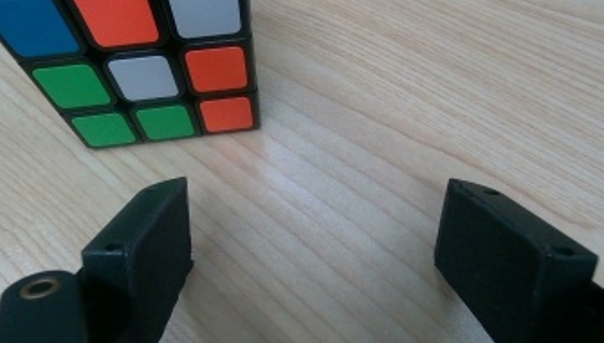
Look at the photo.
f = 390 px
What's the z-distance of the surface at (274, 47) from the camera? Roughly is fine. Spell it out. fourteen centimetres
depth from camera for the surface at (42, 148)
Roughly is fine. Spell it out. twelve centimetres
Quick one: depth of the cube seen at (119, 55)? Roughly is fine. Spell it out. nine centimetres
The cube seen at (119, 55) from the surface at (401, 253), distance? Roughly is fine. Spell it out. nine centimetres
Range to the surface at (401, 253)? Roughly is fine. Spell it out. eleven centimetres
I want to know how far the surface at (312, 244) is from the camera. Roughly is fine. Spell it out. eleven centimetres
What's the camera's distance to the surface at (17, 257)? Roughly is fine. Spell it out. ten centimetres
